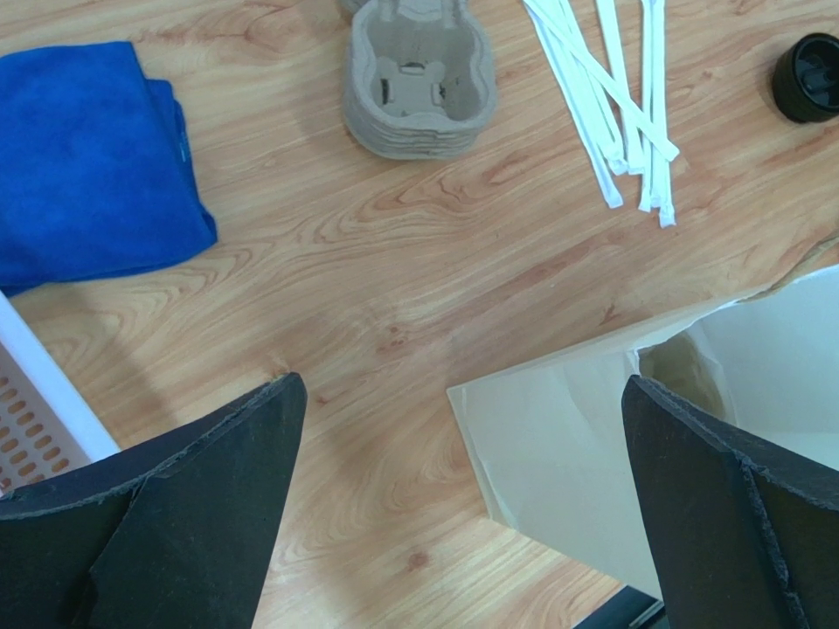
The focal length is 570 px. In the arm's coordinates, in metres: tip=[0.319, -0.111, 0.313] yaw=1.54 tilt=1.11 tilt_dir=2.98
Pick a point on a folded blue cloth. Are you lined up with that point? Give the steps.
Folded blue cloth: at (44, 157)
Going straight down, the gripper lands at: (364, 428)
Offset right in the image ≈ -0.226 m
Offset up in the image ≈ 0.173 m
Image right, in the arm's axes = (cos(yaw), sin(yaw)) = (cos(1.54), sin(1.54)) = (0.031, 1.000)
Image up, in the arm's axes = (-sin(yaw), cos(yaw)) = (-1.000, 0.031)
Move = offset right × image right + offset up × image up = -0.226 × (0.031, 1.000) + 0.173 × (-1.000, 0.031) = (-0.180, -0.221) m
Goal = tip + move = (0.319, -0.111) + (-0.180, -0.221) = (0.139, -0.332) m
Distance to move = √((-0.180)² + (-0.221)²) = 0.285 m
Lined up (within 0.02 m)? 0.285 ≥ 0.02, so no
